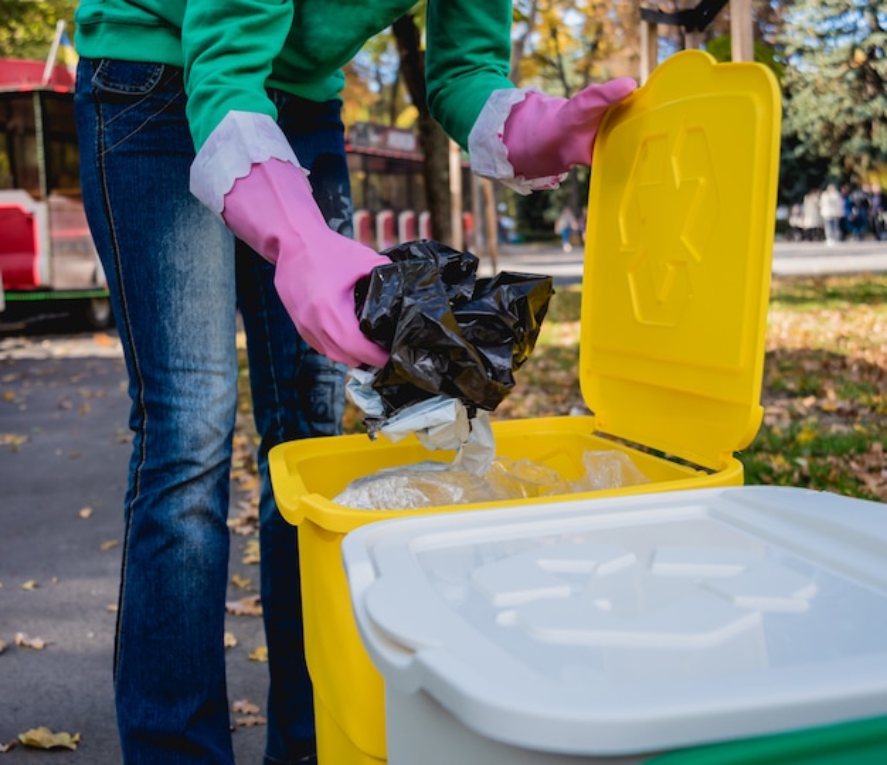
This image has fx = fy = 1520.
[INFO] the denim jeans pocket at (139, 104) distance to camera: 66.3in
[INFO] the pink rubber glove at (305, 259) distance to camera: 57.5in
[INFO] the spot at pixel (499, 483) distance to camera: 68.1in
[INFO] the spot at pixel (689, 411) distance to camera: 65.6in
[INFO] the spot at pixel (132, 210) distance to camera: 66.3in
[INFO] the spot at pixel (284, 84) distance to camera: 70.2in
